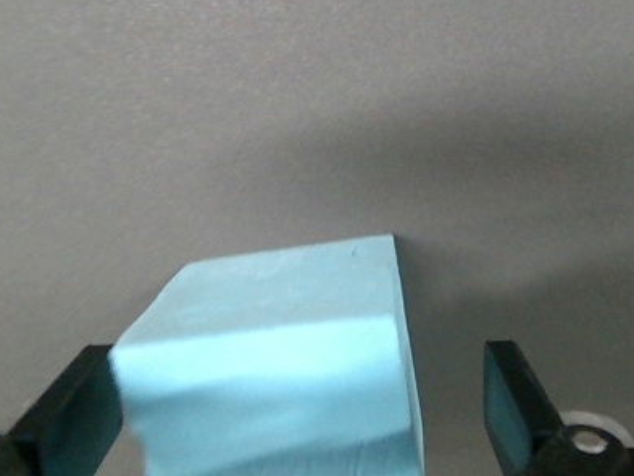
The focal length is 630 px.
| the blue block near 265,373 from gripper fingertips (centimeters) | 5 |
